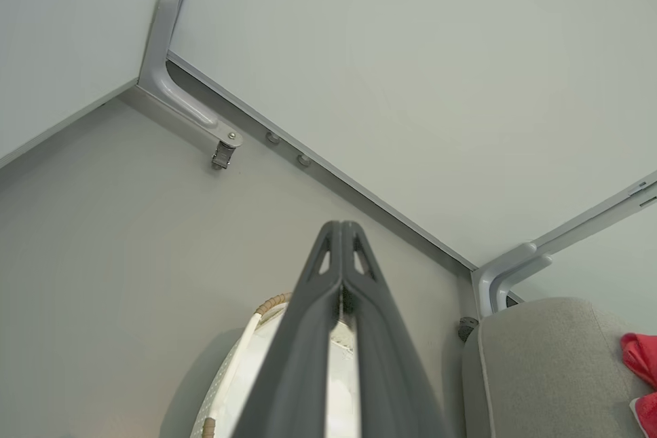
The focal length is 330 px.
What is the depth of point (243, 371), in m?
0.419
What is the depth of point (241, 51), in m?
0.647
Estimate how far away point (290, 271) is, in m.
0.646
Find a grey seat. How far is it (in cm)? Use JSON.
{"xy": [552, 388], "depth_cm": 51.4}
